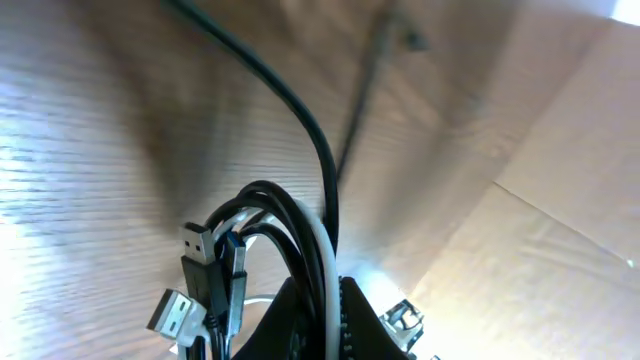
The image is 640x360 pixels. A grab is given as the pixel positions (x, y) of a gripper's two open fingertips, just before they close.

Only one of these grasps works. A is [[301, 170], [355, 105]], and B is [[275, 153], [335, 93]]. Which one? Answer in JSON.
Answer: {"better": "B", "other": "misses"}

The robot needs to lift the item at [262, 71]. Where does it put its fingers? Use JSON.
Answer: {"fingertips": [[254, 111], [298, 61]]}

